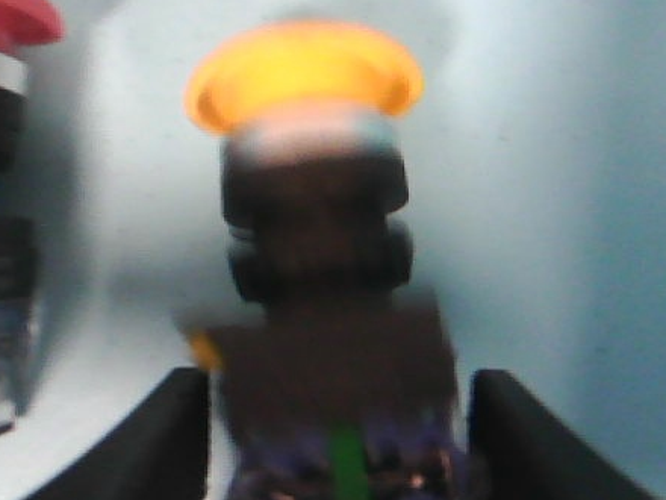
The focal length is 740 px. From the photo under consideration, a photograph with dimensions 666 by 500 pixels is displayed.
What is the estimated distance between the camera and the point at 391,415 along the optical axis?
0.329 feet

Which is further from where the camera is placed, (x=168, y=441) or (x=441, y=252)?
(x=441, y=252)

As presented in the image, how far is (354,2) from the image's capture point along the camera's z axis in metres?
0.15

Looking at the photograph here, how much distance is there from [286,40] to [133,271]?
0.06m

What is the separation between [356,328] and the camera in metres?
0.10

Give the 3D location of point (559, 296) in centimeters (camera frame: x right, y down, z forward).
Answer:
(4.5, 0.9, 14.7)

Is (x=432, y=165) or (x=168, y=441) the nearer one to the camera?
(x=168, y=441)

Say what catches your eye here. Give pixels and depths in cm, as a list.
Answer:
- yellow button (315, 353): 10.1 cm

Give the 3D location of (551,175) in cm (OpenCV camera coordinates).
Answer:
(4.3, -1.5, 14.8)

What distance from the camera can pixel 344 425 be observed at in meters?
0.10

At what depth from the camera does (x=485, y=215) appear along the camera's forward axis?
149mm

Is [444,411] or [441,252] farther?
[441,252]

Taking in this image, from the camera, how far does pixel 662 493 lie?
144 millimetres

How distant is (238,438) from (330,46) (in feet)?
0.19

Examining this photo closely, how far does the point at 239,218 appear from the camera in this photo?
0.381ft

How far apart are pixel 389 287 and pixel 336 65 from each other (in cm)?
3.5

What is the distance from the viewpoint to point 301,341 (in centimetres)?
10.1

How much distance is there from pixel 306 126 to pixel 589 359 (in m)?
0.08
